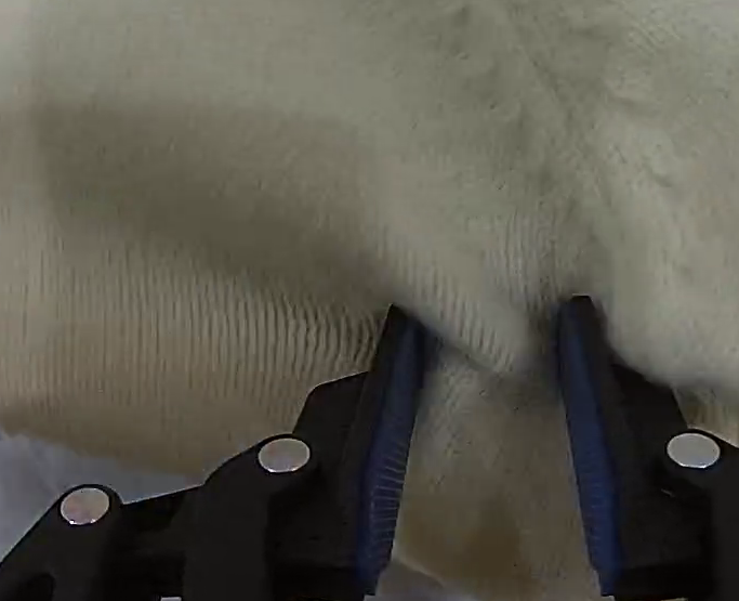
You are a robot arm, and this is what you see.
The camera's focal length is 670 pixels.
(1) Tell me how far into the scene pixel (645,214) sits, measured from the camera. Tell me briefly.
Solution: The z-distance from the camera to pixel (645,214) is 9.3 centimeters.
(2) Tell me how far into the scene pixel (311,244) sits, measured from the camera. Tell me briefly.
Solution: The z-distance from the camera to pixel (311,244) is 11.2 centimeters.
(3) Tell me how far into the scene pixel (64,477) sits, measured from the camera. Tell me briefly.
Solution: The z-distance from the camera to pixel (64,477) is 17.6 centimeters.
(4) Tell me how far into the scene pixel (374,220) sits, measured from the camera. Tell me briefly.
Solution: The z-distance from the camera to pixel (374,220) is 10.8 centimeters.
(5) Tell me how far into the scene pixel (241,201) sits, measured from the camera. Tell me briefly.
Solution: The z-distance from the camera to pixel (241,201) is 11.4 centimeters.
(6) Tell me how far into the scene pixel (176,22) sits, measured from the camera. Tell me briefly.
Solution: The z-distance from the camera to pixel (176,22) is 11.5 centimeters.
